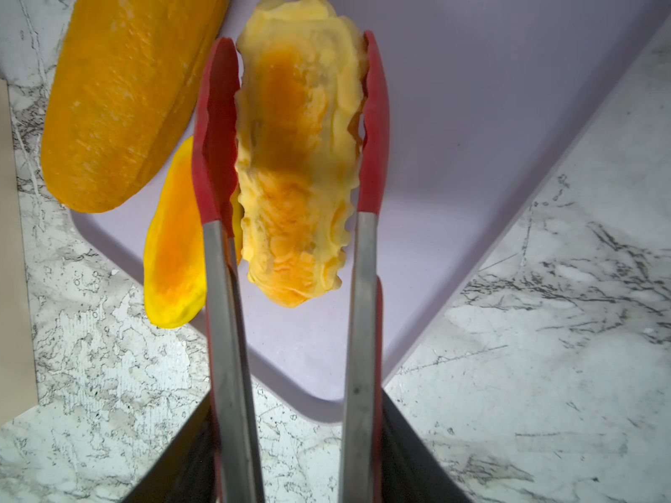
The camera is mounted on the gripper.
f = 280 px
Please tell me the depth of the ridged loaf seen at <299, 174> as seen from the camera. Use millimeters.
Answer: 112mm.
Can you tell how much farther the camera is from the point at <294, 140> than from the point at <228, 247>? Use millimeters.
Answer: 30mm.
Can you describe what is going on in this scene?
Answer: A gripper with red-tipped jaws is holding a ridged, yellow-orange item that looks like bread or a pastry. Below it is a pale purple tray with other yellow-orange items on its left side. The tray rests on a white and grey surface.
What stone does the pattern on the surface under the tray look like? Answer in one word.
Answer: Marble
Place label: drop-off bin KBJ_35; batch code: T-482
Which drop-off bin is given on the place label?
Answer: The drop-off bin is KBJ_35.
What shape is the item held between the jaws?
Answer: It is oblong, with bumpy, ruffled edges.
